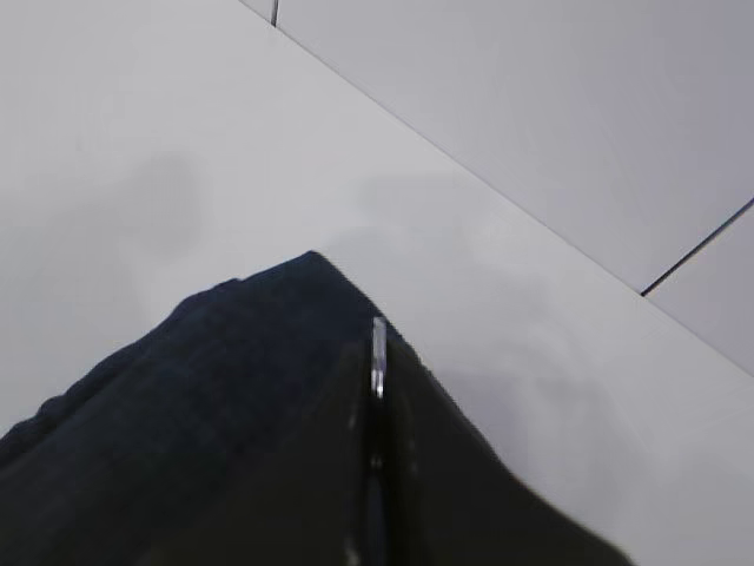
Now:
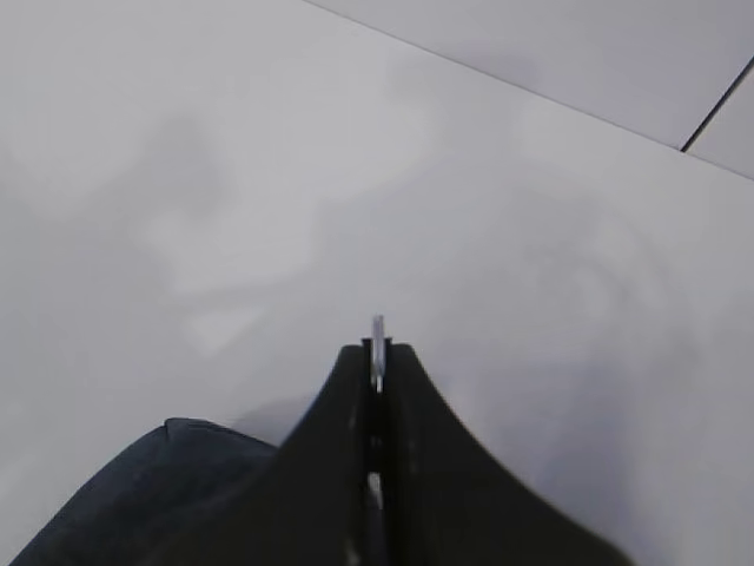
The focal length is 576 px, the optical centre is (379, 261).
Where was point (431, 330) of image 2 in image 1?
hidden
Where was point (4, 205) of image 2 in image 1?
[64, 188]
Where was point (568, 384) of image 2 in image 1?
[518, 464]
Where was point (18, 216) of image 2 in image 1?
[75, 200]
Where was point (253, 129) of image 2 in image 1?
[296, 183]
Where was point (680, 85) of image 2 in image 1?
[651, 241]
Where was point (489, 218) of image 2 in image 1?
[478, 308]
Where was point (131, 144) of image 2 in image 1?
[189, 167]
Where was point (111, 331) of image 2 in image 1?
[134, 319]
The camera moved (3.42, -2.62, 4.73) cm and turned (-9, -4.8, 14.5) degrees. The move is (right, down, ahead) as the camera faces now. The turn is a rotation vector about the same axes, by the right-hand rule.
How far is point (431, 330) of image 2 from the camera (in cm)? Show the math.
Match in image 1: hidden, so can't triangulate
Depth ~ 31.8 cm
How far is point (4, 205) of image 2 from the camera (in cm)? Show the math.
Match in image 1: (64, 188)
Lens distortion: small
With the camera's turn undone = (64, 188) rotated by (9, 4.8, -14.5) degrees = (99, 174)
Shift in x = 99 - 4 = 95 px
Pixels from centre = 99 - 379 = -280 px
Depth = (focal length * move right - pixels from centre * move ahead) / shift = (576 * 3.42 - (-280) * 4.73) / 95 = (1969.92 - (-1324.4)) / 95 = 3294.32 / 95 = 34.7 cm
